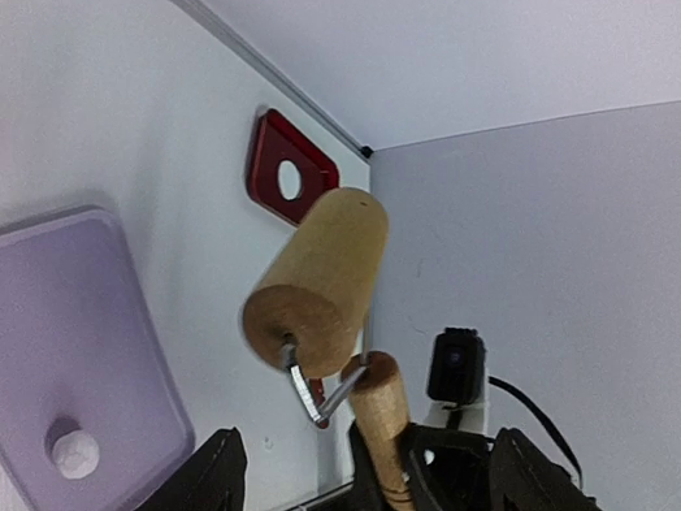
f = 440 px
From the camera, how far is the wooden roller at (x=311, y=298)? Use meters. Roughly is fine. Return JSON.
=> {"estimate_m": 0.14}
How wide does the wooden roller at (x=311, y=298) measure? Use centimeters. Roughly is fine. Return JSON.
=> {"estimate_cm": 4}
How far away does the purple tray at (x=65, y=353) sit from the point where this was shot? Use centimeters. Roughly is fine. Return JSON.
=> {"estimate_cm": 34}
